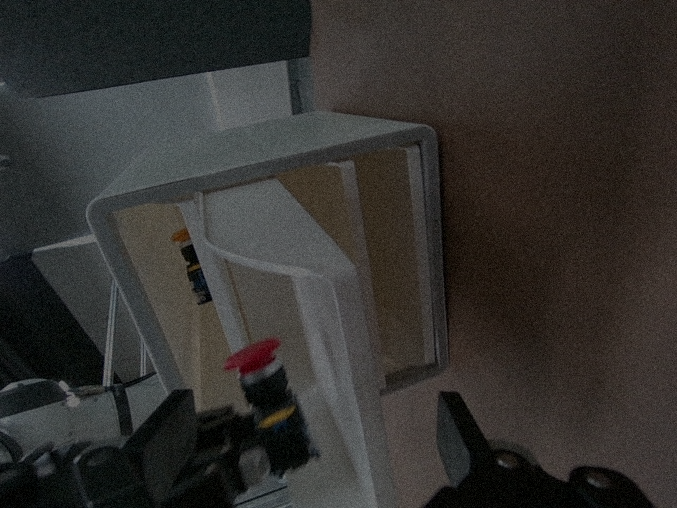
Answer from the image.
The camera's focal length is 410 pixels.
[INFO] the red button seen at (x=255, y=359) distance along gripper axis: 15.4 centimetres
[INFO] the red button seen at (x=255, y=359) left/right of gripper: Left
